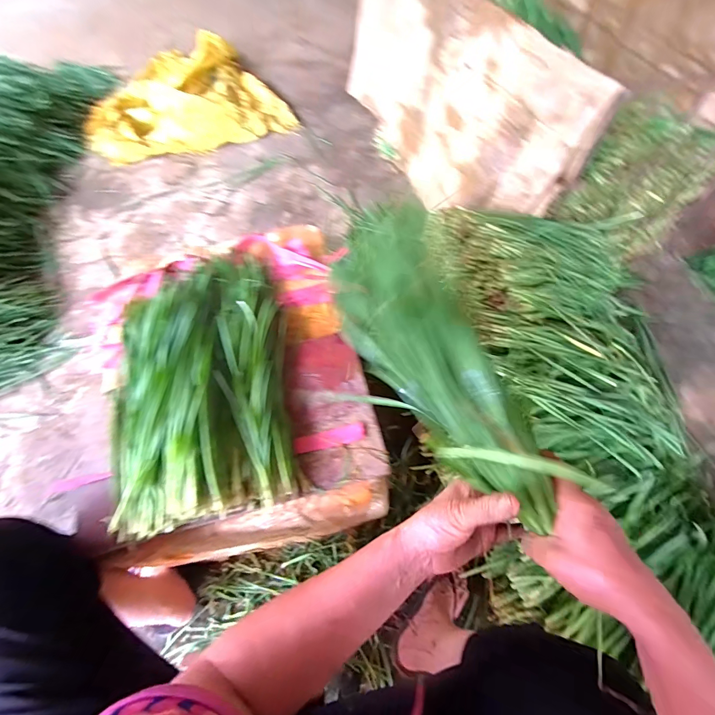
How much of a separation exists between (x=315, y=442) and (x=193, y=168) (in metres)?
1.308

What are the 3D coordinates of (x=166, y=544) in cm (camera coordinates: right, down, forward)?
(-26.6, 26.2, 51.0)

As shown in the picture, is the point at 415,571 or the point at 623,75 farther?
the point at 623,75

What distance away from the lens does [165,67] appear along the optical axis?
1.682m

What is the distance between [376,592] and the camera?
0.311 meters

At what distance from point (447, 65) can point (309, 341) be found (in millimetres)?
658

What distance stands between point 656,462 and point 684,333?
51.1 centimetres

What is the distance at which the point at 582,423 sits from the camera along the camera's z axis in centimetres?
64.7

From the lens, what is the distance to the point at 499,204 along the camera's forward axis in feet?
2.558

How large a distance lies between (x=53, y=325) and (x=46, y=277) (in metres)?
0.195

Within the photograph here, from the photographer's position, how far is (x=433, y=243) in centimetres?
68.7

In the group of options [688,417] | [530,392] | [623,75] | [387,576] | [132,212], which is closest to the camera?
[387,576]

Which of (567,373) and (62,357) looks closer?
(567,373)

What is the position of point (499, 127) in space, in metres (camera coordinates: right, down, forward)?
(0.279, -0.451, 0.717)

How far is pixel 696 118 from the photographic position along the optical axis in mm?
883

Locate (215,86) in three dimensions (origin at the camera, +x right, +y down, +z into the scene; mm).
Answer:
(-588, -1123, 1514)

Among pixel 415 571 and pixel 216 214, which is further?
pixel 216 214

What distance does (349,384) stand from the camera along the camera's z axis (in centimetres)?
58.3

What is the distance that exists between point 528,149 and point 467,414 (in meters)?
0.586

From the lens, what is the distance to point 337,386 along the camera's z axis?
0.591 m

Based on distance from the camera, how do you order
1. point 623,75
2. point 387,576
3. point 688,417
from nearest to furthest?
point 387,576 → point 688,417 → point 623,75

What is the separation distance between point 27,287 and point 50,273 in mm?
118

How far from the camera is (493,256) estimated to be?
61.6 centimetres
